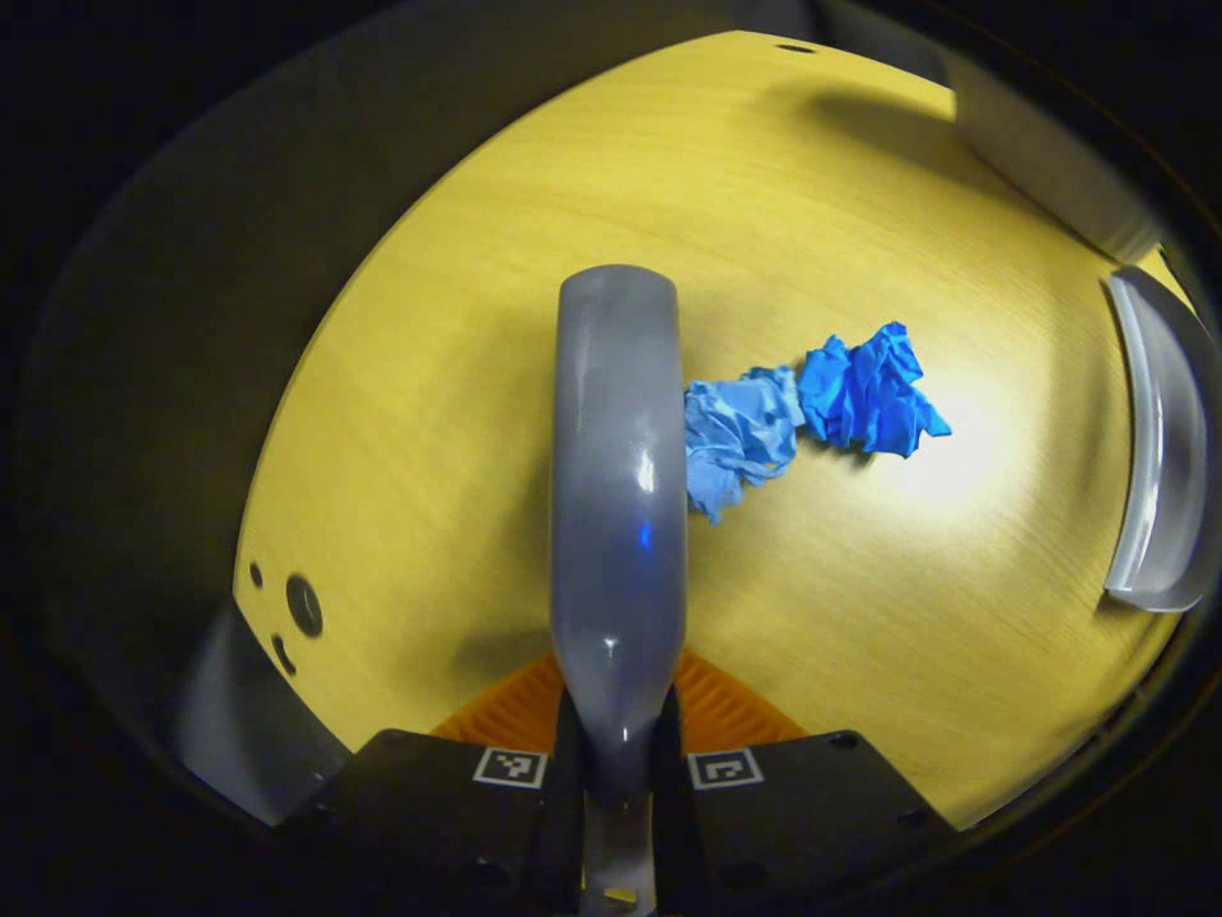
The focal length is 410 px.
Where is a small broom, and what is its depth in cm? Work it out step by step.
Pixel: (618, 485)
Opposite edges: (551, 590), (685, 590)
Size in the image = 685 - 551 = 134 px
Physical size ~ 3.6 cm
Depth = focal length * physical size / size in the image = 410 * 3.6 / 134 = 11.0 cm
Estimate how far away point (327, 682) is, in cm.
20.0
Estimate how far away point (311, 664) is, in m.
0.203
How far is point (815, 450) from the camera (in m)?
0.142
